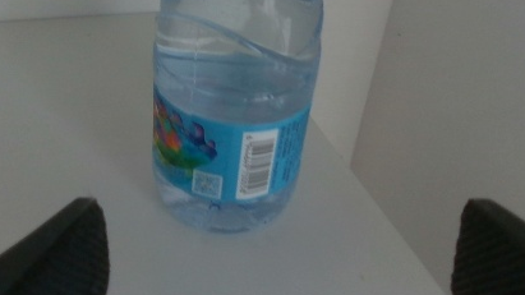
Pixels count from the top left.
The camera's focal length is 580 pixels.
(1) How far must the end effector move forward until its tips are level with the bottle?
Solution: About 0.09 m.
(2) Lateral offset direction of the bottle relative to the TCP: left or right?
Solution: Left.
